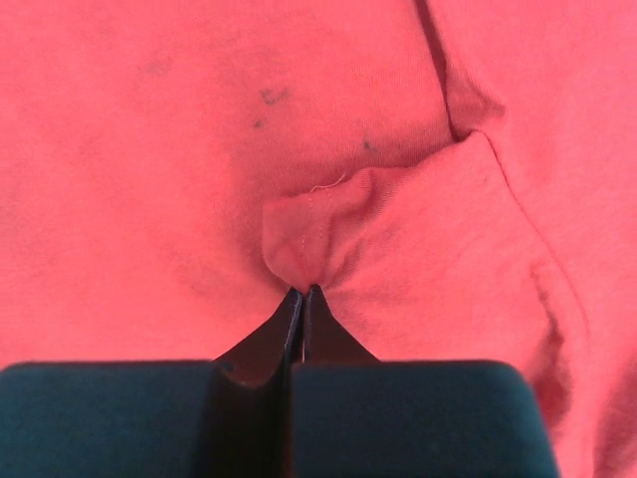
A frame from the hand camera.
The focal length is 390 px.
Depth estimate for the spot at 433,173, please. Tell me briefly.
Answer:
Its depth is about 12.6 centimeters.
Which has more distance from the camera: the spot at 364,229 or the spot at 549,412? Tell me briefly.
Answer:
Probably the spot at 549,412.
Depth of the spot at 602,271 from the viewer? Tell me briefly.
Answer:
The depth is 14.7 centimeters.
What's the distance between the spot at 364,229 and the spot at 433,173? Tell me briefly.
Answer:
About 2.8 centimeters, straight-line.
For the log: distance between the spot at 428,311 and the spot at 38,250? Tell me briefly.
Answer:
Around 14.7 centimeters.
